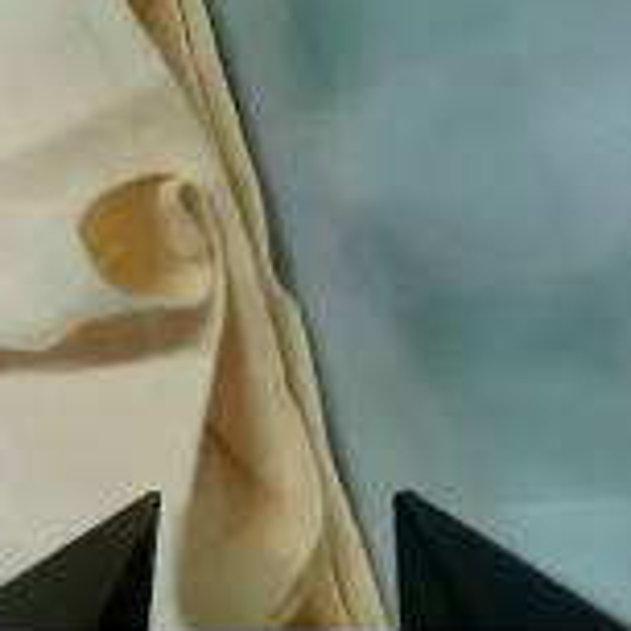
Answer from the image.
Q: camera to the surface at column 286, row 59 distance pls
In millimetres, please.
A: 184 mm.
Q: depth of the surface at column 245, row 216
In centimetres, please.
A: 19.6 cm.
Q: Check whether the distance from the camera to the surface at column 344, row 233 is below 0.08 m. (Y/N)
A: N.
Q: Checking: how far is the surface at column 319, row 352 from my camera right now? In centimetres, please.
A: 20.5 cm.
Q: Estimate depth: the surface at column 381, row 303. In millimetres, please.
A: 190 mm.
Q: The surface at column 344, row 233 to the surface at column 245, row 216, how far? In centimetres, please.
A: 2.2 cm.
